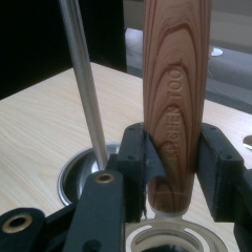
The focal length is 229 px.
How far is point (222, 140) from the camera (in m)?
0.088
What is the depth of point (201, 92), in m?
0.088
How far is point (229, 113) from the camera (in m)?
0.477
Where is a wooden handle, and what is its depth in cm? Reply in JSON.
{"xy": [176, 94], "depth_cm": 8.6}
